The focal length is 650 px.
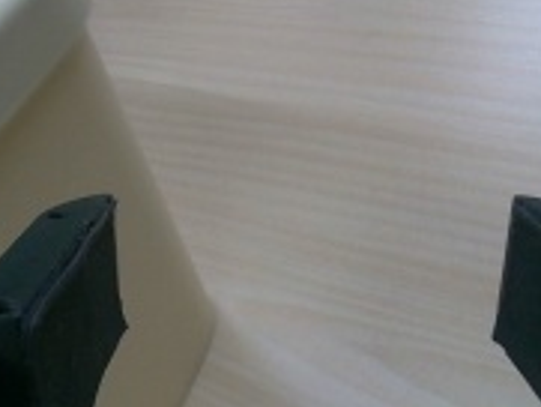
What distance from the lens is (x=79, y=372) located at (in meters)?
0.080

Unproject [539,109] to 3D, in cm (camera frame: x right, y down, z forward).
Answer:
(11.1, -3.9, 27.2)

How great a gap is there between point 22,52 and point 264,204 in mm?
158

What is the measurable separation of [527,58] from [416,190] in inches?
3.49

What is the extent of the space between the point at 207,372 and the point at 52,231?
0.502 ft

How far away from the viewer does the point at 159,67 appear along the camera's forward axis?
0.351m

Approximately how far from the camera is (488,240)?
0.238 metres

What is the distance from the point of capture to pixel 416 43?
0.316 meters

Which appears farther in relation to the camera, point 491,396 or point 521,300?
point 491,396

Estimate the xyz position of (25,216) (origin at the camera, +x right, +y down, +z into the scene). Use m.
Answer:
(-0.052, 0.003, 0.137)

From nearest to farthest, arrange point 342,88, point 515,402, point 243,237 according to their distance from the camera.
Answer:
point 515,402, point 243,237, point 342,88

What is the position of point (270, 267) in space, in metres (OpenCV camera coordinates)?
(0.000, 0.025, 0.252)

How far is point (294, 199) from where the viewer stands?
0.271 meters

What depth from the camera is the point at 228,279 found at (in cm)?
25.3

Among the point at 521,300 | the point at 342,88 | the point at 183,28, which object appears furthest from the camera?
the point at 183,28

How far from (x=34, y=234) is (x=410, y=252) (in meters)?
0.177

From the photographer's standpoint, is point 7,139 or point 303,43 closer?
point 7,139

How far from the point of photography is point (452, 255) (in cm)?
23.7

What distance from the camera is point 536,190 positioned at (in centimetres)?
24.7

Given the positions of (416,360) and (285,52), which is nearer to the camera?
(416,360)

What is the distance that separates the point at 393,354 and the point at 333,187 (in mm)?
79

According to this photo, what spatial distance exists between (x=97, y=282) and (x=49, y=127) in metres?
0.063

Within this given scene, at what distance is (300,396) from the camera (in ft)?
0.711
